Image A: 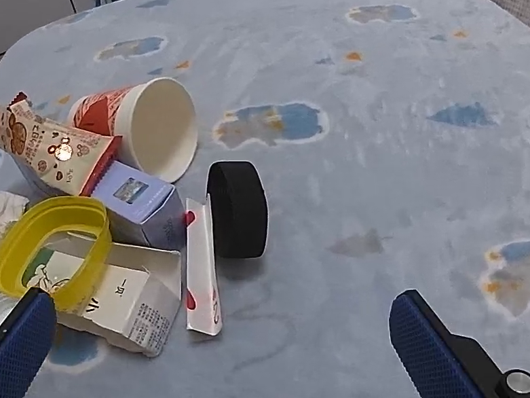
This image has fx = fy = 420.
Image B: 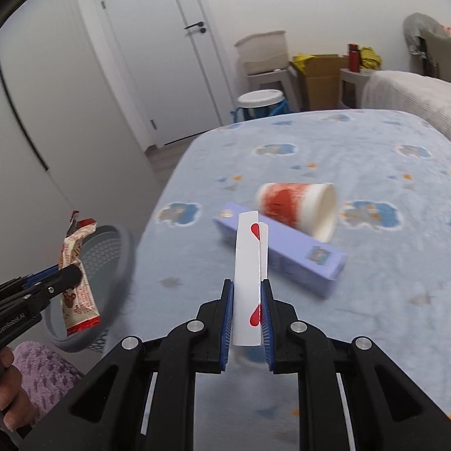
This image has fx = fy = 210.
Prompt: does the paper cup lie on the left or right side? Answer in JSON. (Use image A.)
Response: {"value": "left"}

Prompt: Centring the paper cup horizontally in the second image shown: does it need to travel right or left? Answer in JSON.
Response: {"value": "left"}

